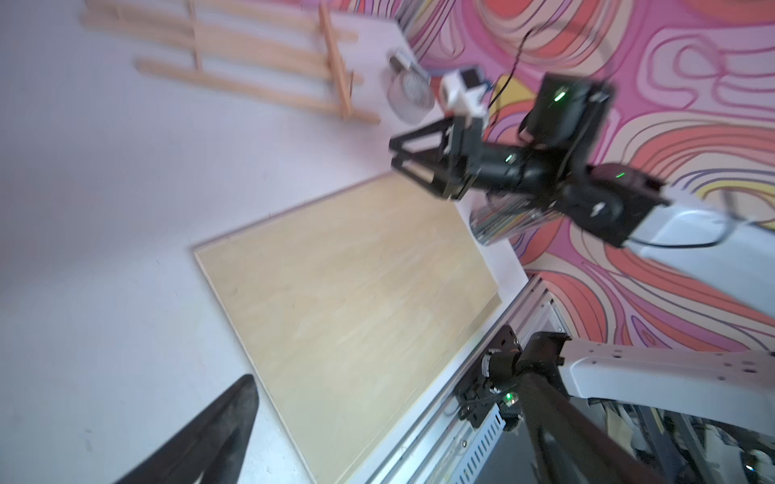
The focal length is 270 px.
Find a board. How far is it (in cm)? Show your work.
Pixel: (356, 288)
Edges: (310, 204), (414, 401)
Span in pixels = √((414 − 310)² + (401 − 204)²) = 223 px
True span ≈ 32.1 cm
Distance = focal length × true span / span in pixels = 270 × 32.1 / 223 = 38.9 cm
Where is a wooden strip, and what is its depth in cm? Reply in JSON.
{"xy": [154, 67], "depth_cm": 35.3}
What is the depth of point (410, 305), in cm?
45.3
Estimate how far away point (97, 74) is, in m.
0.319
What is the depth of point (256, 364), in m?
0.316
